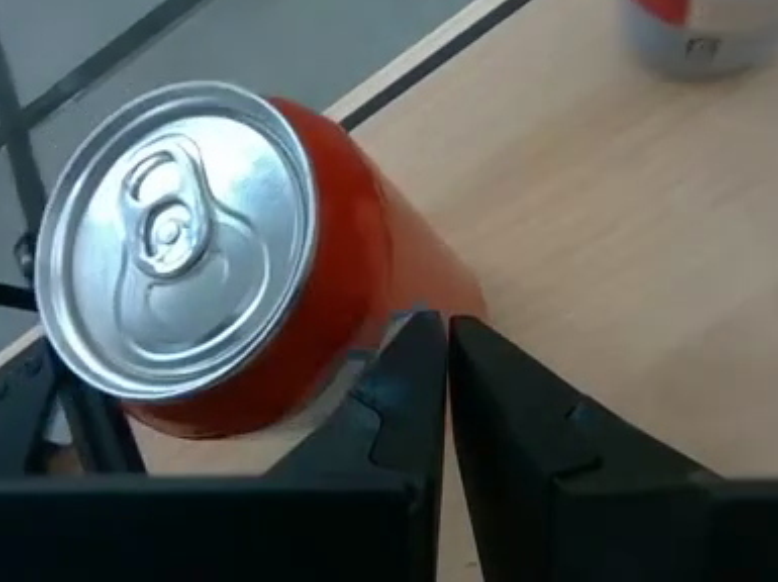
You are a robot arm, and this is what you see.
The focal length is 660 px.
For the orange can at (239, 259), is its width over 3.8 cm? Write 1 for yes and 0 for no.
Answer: 1
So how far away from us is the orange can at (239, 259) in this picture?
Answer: Around 4 in.
